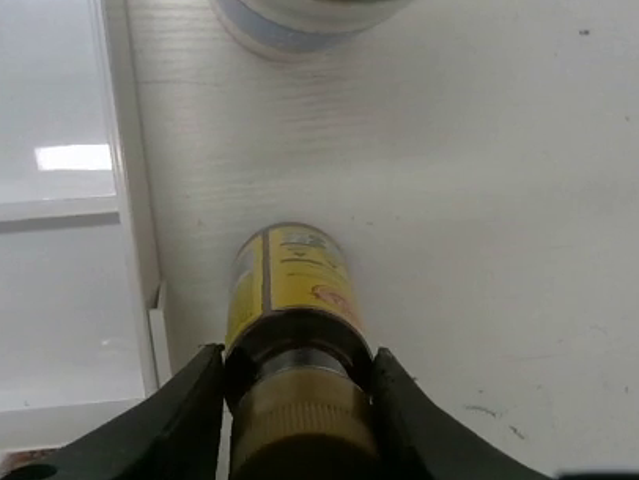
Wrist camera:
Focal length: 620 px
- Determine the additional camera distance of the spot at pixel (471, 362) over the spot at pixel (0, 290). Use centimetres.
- 3.7 cm, approximately.
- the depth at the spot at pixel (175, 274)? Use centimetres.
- Maybe 24.1 cm.
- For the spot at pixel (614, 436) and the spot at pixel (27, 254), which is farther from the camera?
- The spot at pixel (614, 436) is farther.
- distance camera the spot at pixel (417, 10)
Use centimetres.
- Roughly 23.3 cm.
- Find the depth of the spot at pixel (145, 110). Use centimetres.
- Estimated at 22.8 cm.
